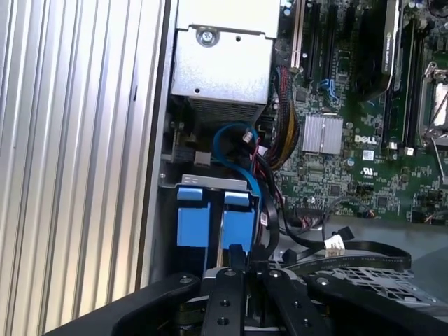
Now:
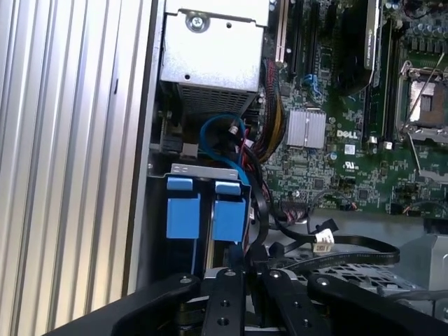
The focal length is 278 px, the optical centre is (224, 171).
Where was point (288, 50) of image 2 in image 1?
[304, 55]
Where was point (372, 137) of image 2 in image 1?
[391, 143]
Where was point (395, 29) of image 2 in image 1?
[419, 29]
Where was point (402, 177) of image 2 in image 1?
[425, 184]
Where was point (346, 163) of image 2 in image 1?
[364, 169]
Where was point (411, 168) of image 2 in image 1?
[434, 174]
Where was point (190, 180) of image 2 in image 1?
[200, 191]
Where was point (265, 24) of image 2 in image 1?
[275, 35]
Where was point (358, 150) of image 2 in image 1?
[377, 155]
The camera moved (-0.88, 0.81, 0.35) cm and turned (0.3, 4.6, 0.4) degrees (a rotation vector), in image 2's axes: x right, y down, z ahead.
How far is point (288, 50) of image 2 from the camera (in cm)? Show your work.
Same point in image 1: (304, 55)
Lens distortion: small
Corrected for the turn = (304, 55) rotated by (-0.3, -4.6, -0.4) degrees = (279, 58)
Shift in x = 279 − 288 = -9 px, too small to triangulate
Depth by eye ≈ 31.5 cm
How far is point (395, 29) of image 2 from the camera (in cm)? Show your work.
Same point in image 1: (419, 29)
Lens distortion: small
Corrected for the turn = (419, 29) rotated by (-0.3, -4.6, -0.4) degrees = (386, 37)
Shift in x = 386 − 395 = -9 px, too small to triangulate
Depth by eye ≈ 32.3 cm
